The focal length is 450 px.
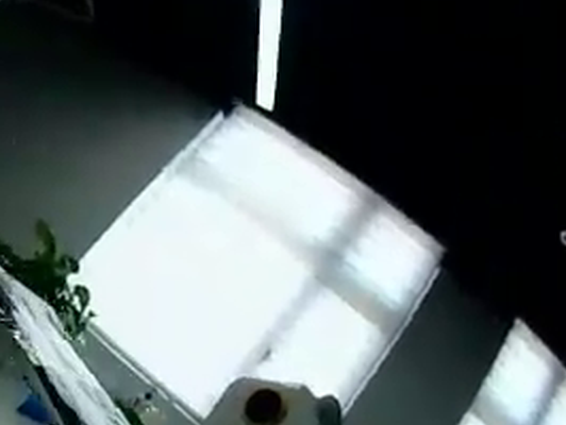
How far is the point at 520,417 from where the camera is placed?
2.57 meters

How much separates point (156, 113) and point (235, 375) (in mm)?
1860

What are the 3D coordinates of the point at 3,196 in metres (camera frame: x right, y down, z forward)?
(-1.851, -0.177, 2.625)

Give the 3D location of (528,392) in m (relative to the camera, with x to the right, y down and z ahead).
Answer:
(1.805, 1.088, 2.648)

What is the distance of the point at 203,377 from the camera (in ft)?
7.95

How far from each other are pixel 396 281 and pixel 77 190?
215.1cm

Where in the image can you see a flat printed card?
[43,372]

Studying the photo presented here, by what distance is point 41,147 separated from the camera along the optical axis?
282.3 centimetres

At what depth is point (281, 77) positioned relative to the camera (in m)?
2.76

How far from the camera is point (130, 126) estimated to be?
3000 millimetres

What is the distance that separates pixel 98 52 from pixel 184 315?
2227 millimetres

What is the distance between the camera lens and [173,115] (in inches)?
121.57

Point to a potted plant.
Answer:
[24,268]

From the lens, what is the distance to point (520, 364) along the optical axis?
8.906 ft

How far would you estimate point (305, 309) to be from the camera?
105.23 inches

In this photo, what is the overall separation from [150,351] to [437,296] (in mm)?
1848

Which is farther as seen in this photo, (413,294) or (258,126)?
(258,126)

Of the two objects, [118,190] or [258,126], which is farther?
[258,126]
